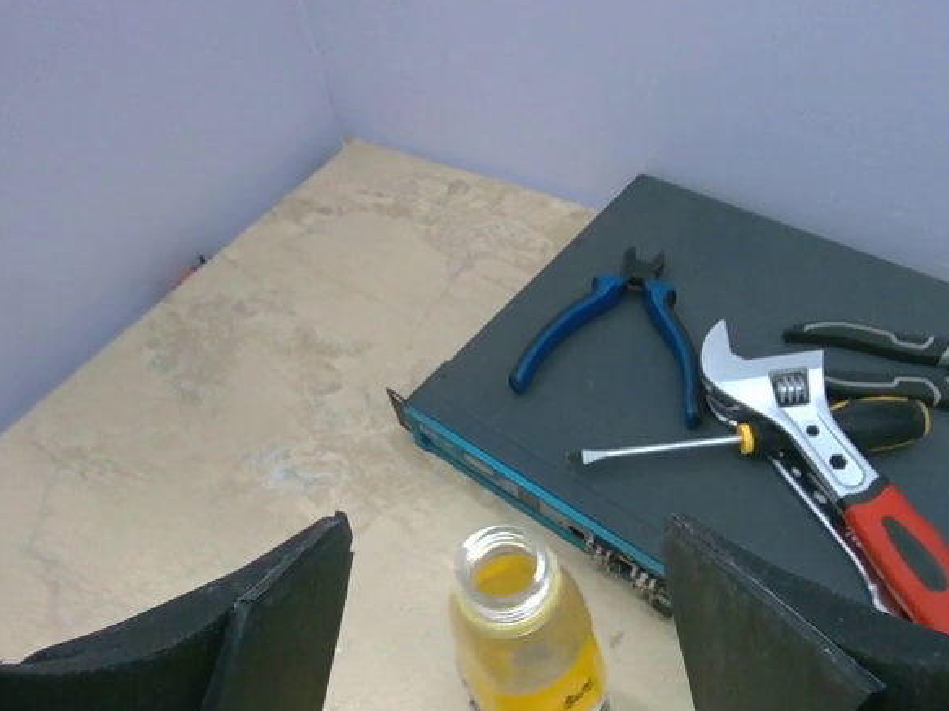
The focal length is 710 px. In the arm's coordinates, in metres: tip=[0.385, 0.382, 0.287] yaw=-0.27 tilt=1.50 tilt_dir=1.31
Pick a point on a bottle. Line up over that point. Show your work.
Bottle: at (531, 664)
Where the gripper would land: (544, 706)
Error right in the image ≈ -0.003 m
Error up in the image ≈ 0.006 m
Image right, in the arm's axes = (cos(yaw), sin(yaw)) = (cos(-0.27), sin(-0.27)) = (0.964, -0.267)
Image up, in the arm's axes = (-sin(yaw), cos(yaw)) = (0.267, 0.964)
Move = error right × image right + error up × image up = -0.003 × (0.964, -0.267) + 0.006 × (0.267, 0.964) = (-0.001, 0.007) m
Target = tip + move = (0.385, 0.382) + (-0.001, 0.007) = (0.384, 0.389) m
Distance to move = √((-0.001)² + 0.007²) = 0.007 m
Lined up before the move (within 0.02 m)? 0.007 < 0.02, so yes
